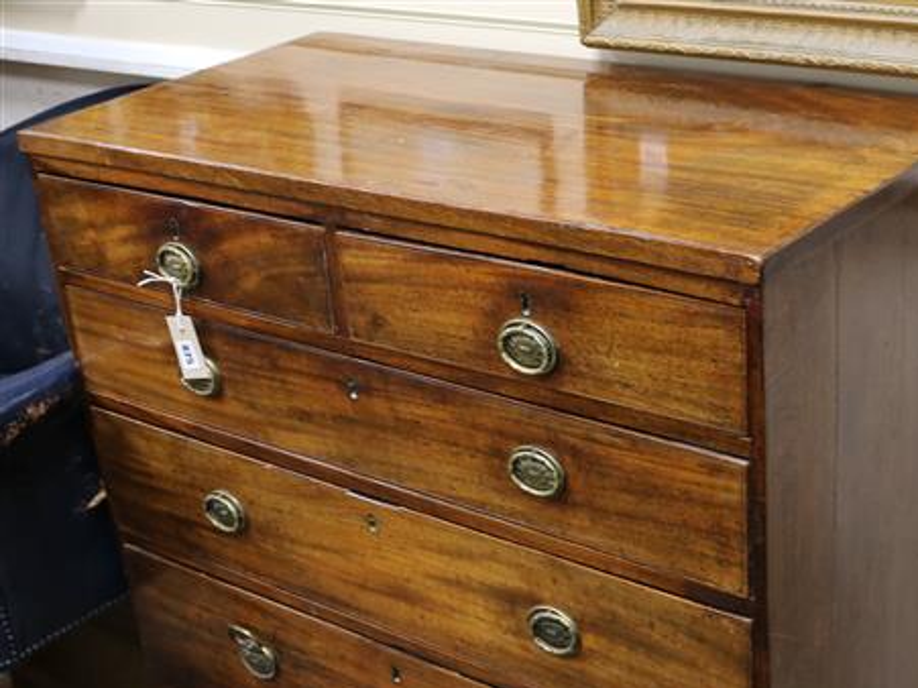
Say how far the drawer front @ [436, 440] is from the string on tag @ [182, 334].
roughly 0.41 m
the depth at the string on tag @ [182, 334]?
roughly 3.21 m
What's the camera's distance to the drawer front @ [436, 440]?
roughly 3.04 m
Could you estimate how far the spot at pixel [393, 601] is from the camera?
roughly 3.23 m
